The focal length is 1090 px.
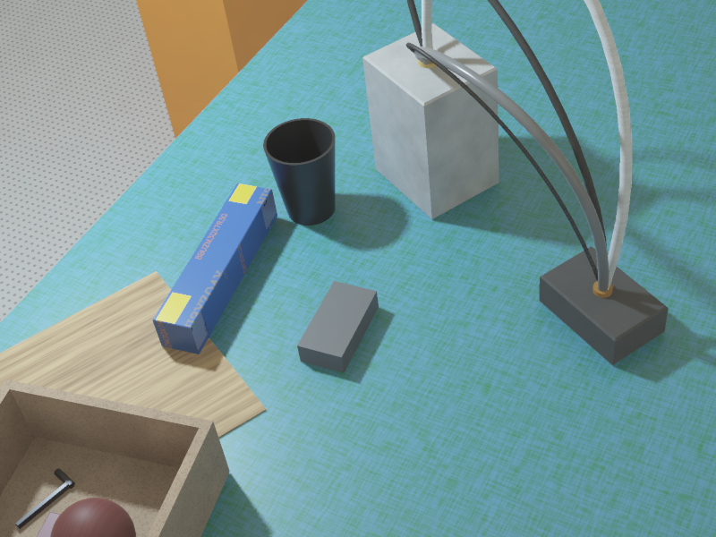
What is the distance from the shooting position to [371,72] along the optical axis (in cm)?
111.5

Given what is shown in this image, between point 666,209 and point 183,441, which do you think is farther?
point 666,209

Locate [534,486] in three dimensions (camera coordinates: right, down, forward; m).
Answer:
(0.149, 0.184, 0.925)

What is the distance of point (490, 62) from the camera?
4.407 ft

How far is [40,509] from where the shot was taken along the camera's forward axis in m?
0.95

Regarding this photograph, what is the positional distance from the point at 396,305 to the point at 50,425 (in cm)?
34.5

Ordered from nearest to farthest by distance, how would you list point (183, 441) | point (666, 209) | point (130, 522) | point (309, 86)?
point (130, 522), point (183, 441), point (666, 209), point (309, 86)

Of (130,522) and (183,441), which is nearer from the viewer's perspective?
(130,522)

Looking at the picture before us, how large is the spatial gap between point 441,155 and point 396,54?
113 millimetres

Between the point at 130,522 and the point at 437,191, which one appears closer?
the point at 130,522

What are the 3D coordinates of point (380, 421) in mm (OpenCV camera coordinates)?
(21, 138, 987)

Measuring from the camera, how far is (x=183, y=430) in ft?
3.01

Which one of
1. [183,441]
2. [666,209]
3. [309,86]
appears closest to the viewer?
[183,441]

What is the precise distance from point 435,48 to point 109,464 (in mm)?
516

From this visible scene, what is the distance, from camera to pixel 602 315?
3.273 ft

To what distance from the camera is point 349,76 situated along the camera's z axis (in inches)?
53.23

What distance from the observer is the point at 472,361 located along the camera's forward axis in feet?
3.36

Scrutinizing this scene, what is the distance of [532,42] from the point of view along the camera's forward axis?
1.36 meters

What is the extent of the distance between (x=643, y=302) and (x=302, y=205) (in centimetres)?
36.5

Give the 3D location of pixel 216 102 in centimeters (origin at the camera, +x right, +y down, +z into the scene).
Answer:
(-17.4, -20.4, 134.3)

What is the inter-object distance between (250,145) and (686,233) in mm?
500

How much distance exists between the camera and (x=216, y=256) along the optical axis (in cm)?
109.5

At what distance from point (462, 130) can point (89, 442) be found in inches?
18.53
